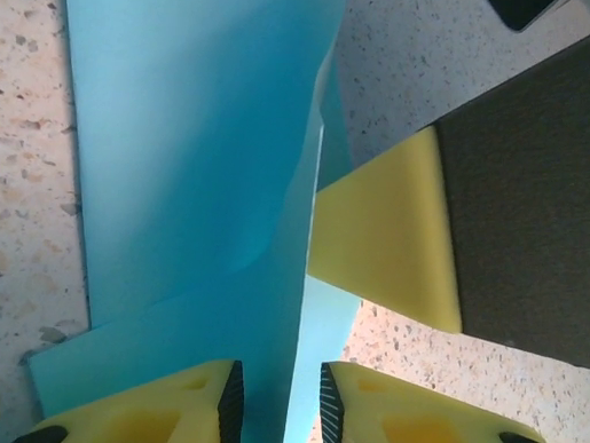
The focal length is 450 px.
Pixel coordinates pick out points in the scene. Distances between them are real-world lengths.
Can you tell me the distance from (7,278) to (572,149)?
102 millimetres

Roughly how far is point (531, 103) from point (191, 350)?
8.6 centimetres

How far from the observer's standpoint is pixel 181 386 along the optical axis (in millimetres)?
77

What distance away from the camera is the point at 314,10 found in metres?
0.158

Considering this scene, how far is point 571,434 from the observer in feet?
0.836

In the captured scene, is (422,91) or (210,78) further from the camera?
(422,91)

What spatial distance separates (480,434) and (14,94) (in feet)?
0.344

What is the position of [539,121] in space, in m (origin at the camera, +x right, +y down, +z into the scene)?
(0.037, -0.015, 0.069)

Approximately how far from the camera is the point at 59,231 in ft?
0.300

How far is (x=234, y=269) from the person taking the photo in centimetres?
12.0

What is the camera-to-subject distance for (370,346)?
0.152 meters

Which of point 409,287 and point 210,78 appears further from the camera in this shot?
point 210,78

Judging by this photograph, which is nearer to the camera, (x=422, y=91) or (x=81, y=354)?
(x=81, y=354)

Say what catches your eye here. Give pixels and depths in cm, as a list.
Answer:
- paper (185, 140): 11.6 cm

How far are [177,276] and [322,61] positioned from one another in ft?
0.290

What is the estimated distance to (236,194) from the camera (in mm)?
124

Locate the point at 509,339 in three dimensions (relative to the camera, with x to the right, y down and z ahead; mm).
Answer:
(35, 19, 74)

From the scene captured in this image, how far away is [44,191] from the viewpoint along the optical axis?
0.297ft
